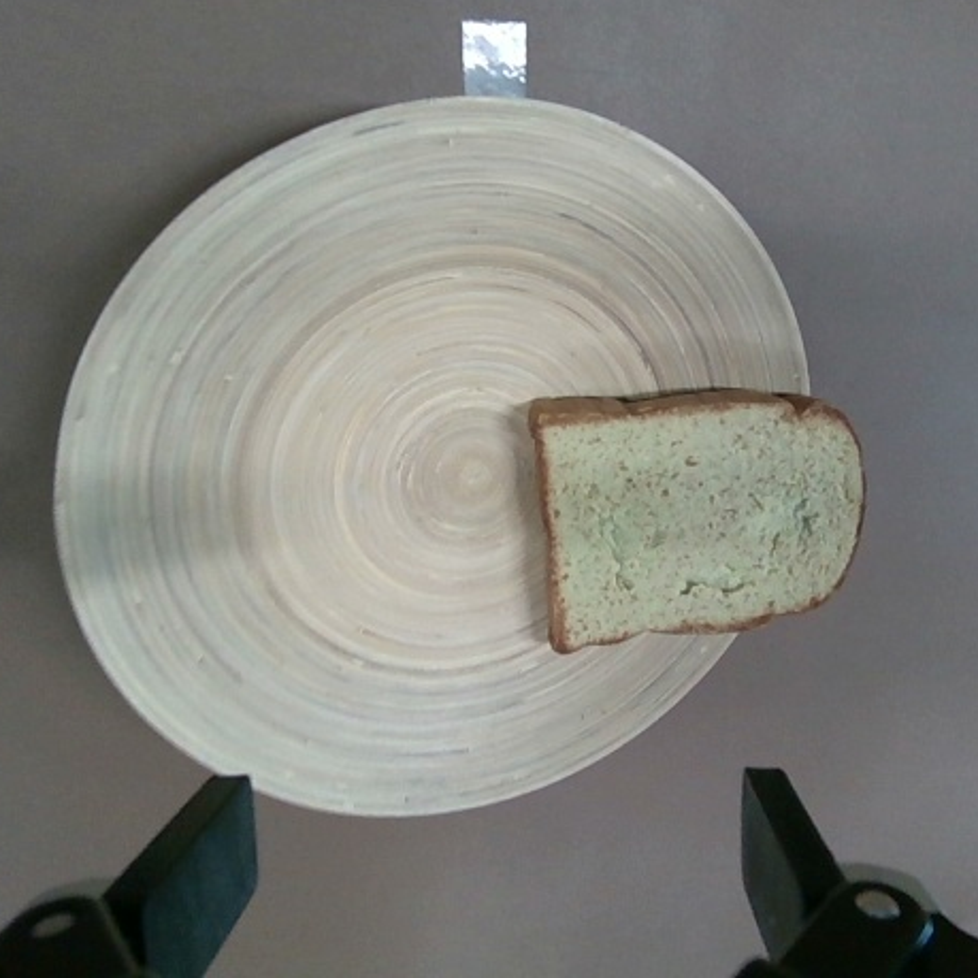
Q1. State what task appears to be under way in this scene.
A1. A gripper appears to be placing food on a plate or picking it up.

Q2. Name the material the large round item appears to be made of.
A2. Wood or bamboo

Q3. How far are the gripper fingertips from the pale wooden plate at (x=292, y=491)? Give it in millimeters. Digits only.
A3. 194

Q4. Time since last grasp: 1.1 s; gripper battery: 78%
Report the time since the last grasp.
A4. The time since the last grasp is 1.1 s.

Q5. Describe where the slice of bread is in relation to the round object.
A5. The slice of bread is resting on the right side of the round plate, partly hanging over its edge.

